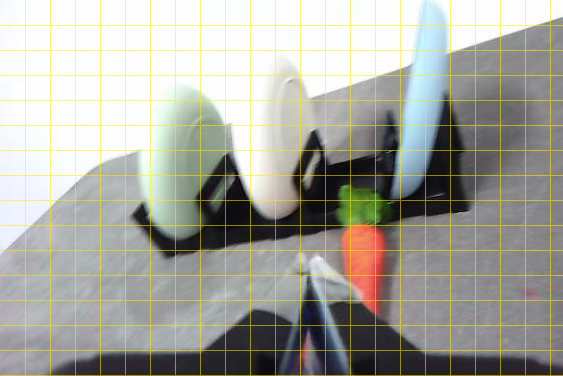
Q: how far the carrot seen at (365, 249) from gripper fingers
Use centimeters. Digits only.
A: 27.2
